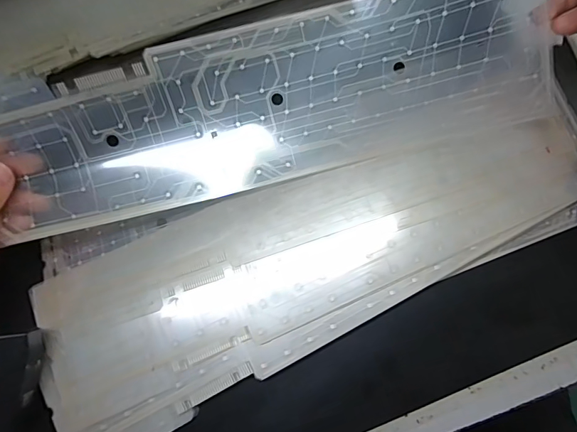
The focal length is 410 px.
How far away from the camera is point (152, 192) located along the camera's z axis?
31.4 cm

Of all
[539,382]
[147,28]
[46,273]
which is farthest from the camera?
[147,28]

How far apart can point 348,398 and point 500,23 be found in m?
0.282

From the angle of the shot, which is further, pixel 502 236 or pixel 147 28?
pixel 147 28

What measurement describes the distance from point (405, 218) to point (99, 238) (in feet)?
0.778

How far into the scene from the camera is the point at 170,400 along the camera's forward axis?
0.949 feet

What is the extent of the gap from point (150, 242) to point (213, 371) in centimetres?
10.8

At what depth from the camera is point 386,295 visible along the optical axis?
11.31 inches

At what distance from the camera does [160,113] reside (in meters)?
0.315

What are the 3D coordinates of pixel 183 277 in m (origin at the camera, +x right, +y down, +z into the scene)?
(-0.078, 0.047, 0.310)

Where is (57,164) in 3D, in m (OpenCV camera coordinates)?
(-0.168, -0.037, 0.320)

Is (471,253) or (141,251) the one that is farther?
(141,251)

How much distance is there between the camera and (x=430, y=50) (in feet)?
0.994

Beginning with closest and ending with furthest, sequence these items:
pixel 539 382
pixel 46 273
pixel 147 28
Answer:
pixel 539 382
pixel 46 273
pixel 147 28

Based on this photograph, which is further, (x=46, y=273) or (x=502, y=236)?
(x=46, y=273)

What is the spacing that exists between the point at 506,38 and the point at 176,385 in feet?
1.105

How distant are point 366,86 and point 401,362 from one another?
206mm

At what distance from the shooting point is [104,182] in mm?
320

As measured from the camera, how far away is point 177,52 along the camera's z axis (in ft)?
0.991

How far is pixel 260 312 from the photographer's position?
29.4 centimetres

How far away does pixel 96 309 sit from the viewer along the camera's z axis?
0.310 metres

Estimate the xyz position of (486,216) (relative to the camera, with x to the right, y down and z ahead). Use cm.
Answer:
(14.7, 0.1, 29.4)

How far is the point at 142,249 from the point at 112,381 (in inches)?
3.82
